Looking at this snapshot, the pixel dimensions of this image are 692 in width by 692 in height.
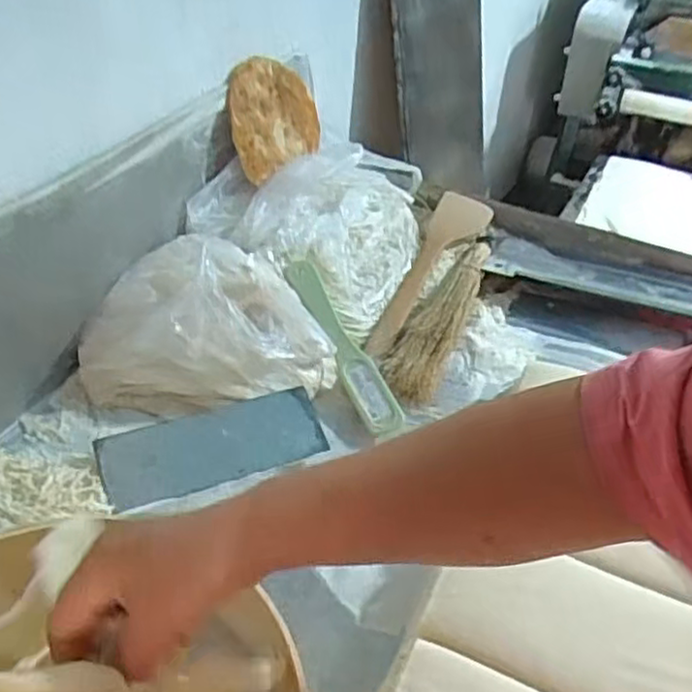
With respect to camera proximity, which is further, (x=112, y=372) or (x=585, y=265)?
(x=585, y=265)

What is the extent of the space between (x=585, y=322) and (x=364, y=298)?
9.86 inches

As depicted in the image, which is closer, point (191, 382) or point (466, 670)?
point (466, 670)

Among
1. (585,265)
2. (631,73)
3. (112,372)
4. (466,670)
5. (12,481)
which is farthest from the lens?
(631,73)

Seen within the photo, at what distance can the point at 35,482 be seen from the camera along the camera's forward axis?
592 mm

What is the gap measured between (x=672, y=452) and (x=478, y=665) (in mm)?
231

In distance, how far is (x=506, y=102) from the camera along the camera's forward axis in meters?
1.91

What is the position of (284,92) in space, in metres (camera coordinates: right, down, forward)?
(-0.076, -0.312, 0.879)

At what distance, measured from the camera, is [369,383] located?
68.4cm

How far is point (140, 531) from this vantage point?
0.37 meters

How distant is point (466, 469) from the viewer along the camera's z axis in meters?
0.37

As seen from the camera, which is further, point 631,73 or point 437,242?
point 631,73

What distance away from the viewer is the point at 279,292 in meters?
0.73

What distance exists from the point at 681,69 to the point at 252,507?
165.0 centimetres

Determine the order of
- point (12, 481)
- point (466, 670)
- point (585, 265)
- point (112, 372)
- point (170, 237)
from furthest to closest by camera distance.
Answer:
1. point (585, 265)
2. point (170, 237)
3. point (112, 372)
4. point (12, 481)
5. point (466, 670)

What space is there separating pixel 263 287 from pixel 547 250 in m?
0.37

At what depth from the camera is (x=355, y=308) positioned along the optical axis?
77.3 centimetres

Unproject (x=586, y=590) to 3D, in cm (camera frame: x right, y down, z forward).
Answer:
(16.9, 17.2, 50.1)

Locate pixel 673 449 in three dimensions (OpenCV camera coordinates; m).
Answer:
(0.138, 0.044, 0.301)

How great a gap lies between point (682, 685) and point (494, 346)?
0.39m

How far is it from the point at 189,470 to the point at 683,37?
61.09 inches

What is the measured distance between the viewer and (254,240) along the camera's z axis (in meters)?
0.79

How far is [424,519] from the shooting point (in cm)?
36.3
